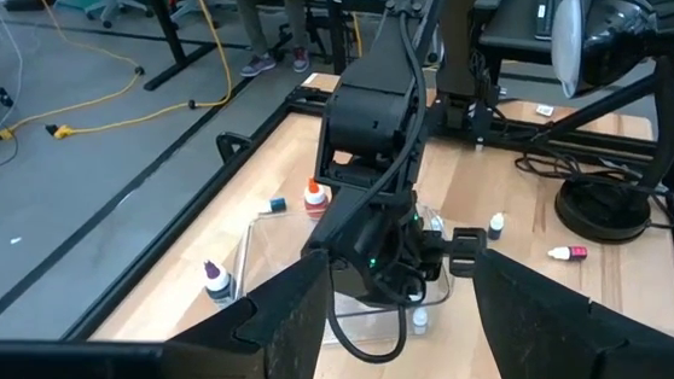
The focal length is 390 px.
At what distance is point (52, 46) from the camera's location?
3.722 m

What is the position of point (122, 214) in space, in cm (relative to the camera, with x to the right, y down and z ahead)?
(-107.8, 12.7, 201.3)

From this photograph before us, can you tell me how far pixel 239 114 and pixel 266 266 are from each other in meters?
2.179

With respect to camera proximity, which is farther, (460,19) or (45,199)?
(45,199)

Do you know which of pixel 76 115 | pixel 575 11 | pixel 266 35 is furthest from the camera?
pixel 266 35

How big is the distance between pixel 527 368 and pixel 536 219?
0.589m

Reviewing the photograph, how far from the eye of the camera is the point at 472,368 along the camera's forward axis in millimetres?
444

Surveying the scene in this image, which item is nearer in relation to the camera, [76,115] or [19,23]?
[76,115]

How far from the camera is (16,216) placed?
207.3 cm

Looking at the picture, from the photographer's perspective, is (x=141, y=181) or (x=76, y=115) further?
(x=76, y=115)

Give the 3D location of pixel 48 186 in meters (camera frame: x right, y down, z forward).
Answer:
(-1.601, -0.014, 2.241)

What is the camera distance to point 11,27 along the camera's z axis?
407.7cm

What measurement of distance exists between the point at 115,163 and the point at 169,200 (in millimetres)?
566

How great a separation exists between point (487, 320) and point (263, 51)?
325.9 cm

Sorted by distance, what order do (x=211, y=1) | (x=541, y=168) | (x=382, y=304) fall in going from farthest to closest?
1. (x=211, y=1)
2. (x=541, y=168)
3. (x=382, y=304)

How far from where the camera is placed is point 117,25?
156.62 inches

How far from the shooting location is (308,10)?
121.44 inches

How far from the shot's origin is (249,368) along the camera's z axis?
0.063 m

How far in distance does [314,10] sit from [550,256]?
3.071 m

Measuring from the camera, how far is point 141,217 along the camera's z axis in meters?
1.975

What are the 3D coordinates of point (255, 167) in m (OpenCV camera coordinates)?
(-0.155, -0.042, 0.761)

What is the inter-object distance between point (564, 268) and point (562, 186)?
0.149m

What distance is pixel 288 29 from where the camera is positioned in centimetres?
351.5
